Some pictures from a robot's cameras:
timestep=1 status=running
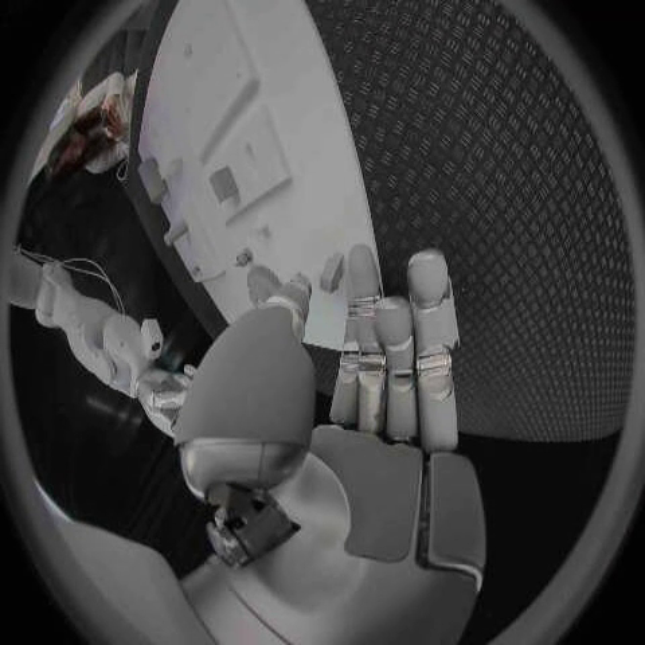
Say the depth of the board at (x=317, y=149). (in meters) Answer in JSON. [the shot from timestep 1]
{"result_m": 0.100}
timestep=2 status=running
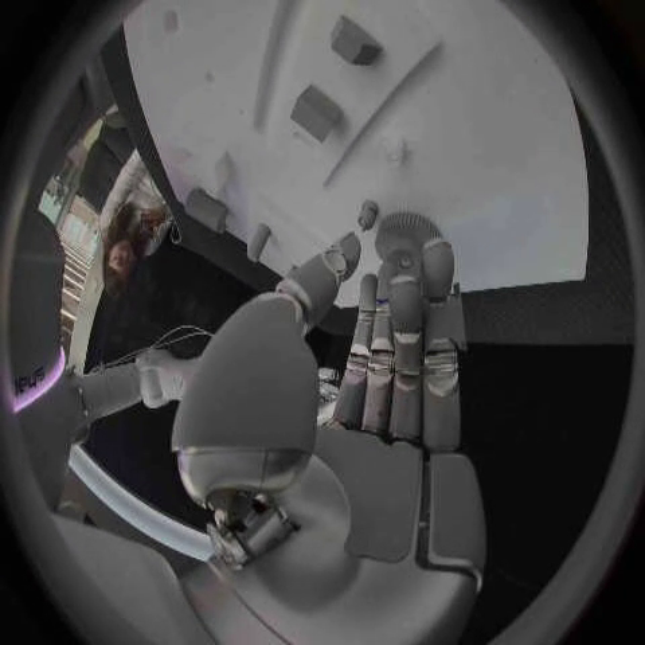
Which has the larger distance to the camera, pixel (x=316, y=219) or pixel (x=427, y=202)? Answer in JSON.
{"result": "pixel (x=316, y=219)"}
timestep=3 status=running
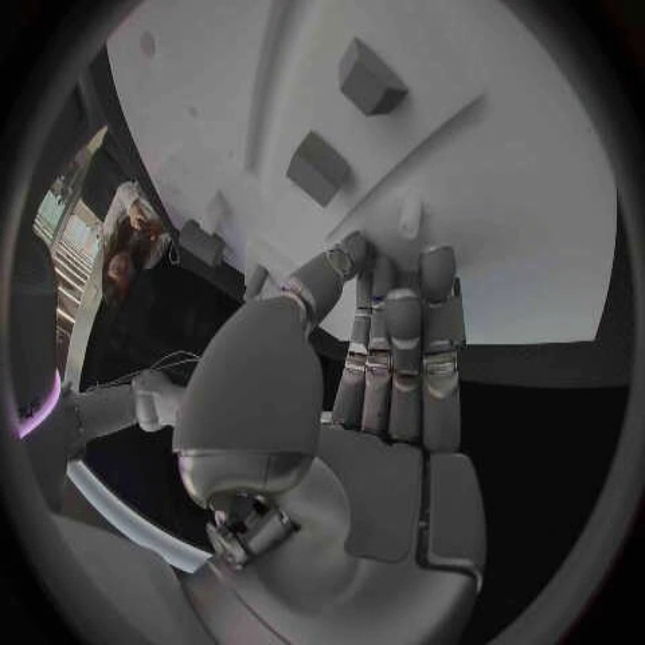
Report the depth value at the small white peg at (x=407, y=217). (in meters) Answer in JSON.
{"result_m": 0.075}
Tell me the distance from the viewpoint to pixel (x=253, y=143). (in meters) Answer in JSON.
{"result_m": 0.078}
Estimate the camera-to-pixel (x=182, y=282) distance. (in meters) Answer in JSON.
{"result_m": 0.571}
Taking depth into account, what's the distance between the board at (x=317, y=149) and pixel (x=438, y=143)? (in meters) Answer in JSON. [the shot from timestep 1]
{"result_m": 0.075}
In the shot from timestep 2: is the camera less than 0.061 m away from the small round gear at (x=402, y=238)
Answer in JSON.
{"result": false}
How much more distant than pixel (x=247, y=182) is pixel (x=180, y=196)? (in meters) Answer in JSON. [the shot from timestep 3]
{"result_m": 0.040}
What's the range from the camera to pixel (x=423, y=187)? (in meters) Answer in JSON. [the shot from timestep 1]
{"result_m": 0.088}
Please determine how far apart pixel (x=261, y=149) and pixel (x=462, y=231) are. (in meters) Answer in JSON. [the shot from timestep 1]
{"result_m": 0.147}
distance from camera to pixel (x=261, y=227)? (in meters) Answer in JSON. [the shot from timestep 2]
{"result_m": 0.193}
